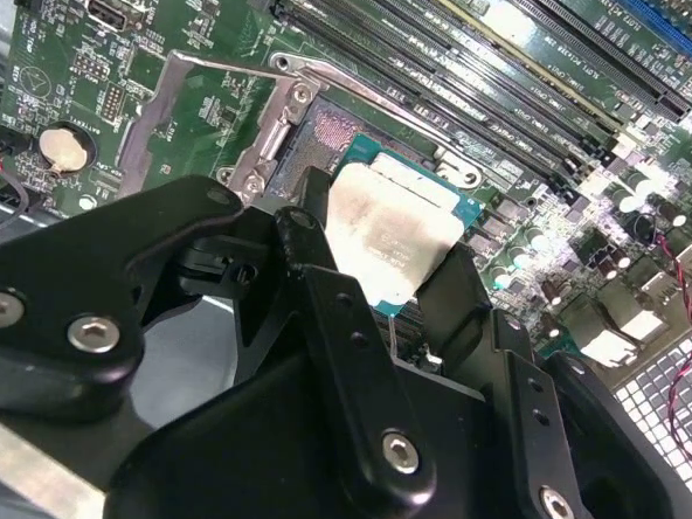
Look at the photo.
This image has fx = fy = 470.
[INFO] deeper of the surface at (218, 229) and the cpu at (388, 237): The cpu at (388, 237).
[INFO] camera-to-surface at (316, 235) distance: 11.2 cm.
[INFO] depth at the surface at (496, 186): 20.9 cm.
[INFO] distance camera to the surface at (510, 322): 12.5 cm.
